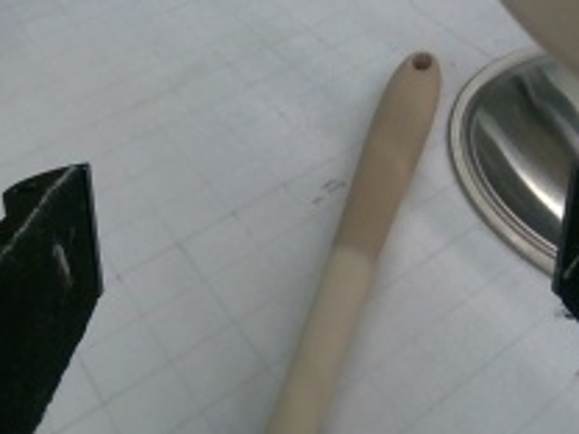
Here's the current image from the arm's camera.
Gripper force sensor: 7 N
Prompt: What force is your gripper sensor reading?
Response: My gripper force sensor reads 7 N.

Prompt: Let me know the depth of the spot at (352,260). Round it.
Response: 20 cm

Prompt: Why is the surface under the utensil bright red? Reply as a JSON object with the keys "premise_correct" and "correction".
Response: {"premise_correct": false, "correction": "The surface is not bright red; it is a pale whitish grey with faint grid lines."}

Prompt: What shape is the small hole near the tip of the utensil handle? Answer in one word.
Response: Round

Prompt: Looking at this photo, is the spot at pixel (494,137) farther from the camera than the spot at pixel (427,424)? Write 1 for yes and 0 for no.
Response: 1

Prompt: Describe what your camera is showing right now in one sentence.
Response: A beige utensil handle lies on a pale surface marked with faint grid lines, with a shiny metal object partly visible on the right and my dark gripper fingers at the edges.

